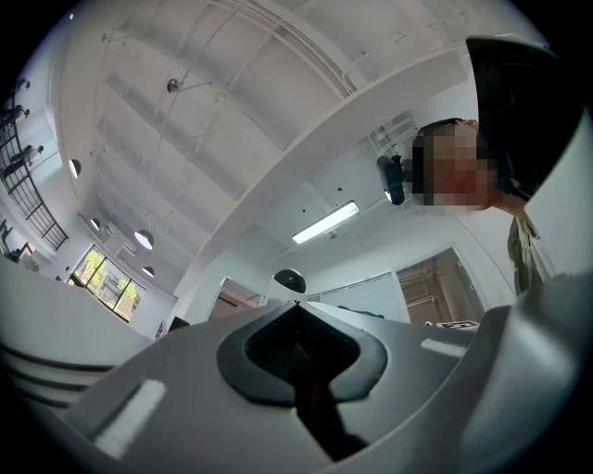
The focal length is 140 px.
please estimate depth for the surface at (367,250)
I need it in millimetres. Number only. 2440
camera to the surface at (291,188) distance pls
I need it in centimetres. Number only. 96.7
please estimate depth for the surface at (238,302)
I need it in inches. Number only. 192.9
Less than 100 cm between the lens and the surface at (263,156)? Nope
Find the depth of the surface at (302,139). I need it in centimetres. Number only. 72.9
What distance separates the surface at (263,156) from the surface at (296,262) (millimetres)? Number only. 2493
